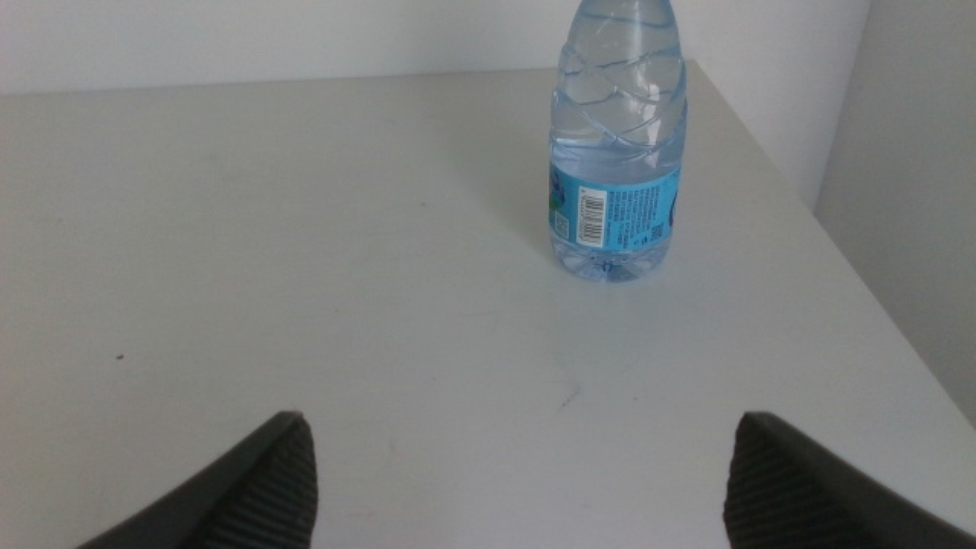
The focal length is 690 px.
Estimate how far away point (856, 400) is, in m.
0.302
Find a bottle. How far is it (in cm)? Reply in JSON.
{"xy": [618, 93], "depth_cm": 30.8}
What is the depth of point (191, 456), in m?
0.287
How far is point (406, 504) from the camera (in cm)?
26.7
